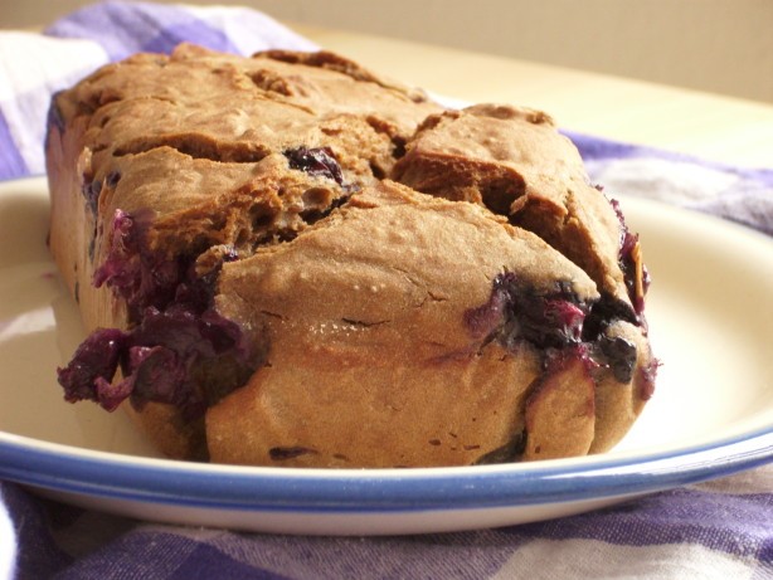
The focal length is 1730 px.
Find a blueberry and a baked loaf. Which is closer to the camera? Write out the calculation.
Blueberry: at (315, 162), depth: about 37.8 cm
Baked loaf: at (339, 267), depth: about 34.1 cm
Comparison: 34.1 < 37.8
Closer: baked loaf
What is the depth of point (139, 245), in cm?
35.7
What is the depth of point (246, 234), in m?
0.356
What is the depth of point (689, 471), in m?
0.325
